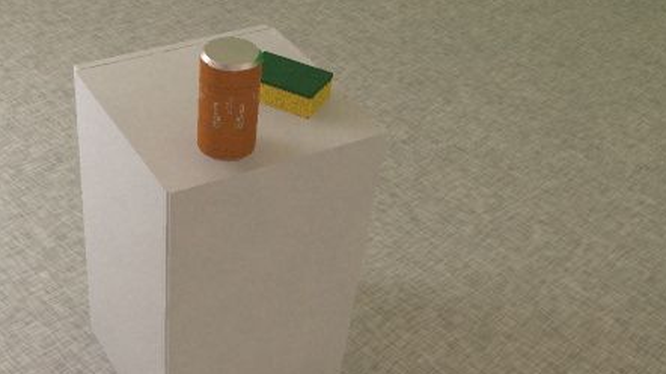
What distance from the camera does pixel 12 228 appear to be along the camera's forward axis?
159.4 cm

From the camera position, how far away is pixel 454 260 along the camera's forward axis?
167.2 cm

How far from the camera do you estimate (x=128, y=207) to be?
1.112 m

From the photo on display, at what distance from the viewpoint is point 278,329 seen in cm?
123.5

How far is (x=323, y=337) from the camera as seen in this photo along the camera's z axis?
130.3cm

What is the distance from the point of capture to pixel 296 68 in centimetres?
115.2

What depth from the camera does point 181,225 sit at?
3.360 ft

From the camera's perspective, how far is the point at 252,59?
38.72 inches

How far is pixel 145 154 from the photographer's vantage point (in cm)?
103.7
